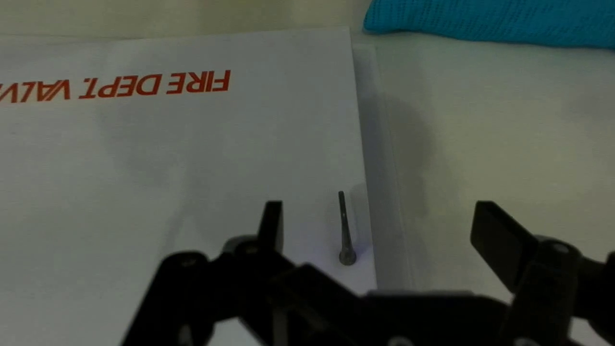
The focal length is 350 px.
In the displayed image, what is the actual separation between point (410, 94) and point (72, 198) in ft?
1.505

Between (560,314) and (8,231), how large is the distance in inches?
17.96

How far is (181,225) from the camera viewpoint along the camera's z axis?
35.5cm

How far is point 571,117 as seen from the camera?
0.529 meters

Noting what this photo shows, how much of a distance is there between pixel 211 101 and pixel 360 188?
20.9 centimetres

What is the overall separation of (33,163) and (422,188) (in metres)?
0.464

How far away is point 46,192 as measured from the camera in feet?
1.241

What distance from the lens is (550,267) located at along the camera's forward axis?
3.89 inches

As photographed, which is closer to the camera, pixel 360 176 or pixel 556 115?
pixel 360 176

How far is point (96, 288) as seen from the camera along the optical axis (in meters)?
0.329

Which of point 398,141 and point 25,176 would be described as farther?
point 398,141

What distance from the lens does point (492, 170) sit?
48.0 centimetres

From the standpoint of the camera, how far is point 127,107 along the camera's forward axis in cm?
42.9

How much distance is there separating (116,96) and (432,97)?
437 mm

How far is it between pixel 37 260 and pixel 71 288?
4.8cm

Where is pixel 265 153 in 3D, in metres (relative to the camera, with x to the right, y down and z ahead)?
(-0.049, -0.024, 0.387)

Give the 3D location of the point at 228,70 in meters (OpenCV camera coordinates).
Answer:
(-0.104, -0.132, 0.448)

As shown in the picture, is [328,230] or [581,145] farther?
[581,145]

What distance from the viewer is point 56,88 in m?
0.450

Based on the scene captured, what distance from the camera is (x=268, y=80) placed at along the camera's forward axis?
0.437 meters

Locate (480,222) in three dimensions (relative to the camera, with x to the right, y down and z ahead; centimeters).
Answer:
(7.4, 2.1, 15.3)
